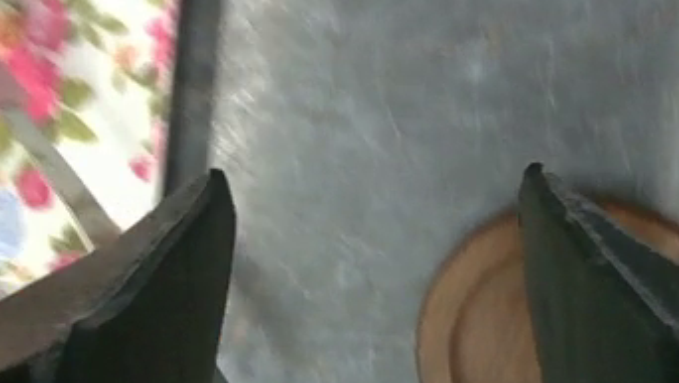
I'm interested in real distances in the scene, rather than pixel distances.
The vector from the spot at pixel 68,270 to the spot at pixel 449,318 has a length of 15 centimeters.
Looking through the camera, the spot at pixel 189,20 is about 25 centimeters away.
Comparing the spot at pixel 68,270 with the spot at pixel 483,348, the object at greater depth is the spot at pixel 483,348.
The estimated distance from the spot at pixel 483,348 to the spot at pixel 189,20 is 12 centimeters.
